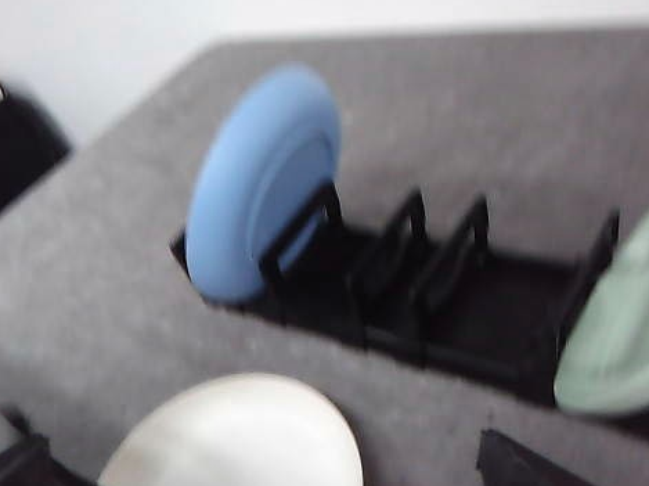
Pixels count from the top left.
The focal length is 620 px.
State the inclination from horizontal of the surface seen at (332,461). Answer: 27°
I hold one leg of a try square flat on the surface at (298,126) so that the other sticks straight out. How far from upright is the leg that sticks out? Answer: 83°
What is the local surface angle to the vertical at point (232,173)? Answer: 11°
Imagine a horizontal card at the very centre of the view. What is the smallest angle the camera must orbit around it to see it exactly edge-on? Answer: 38°
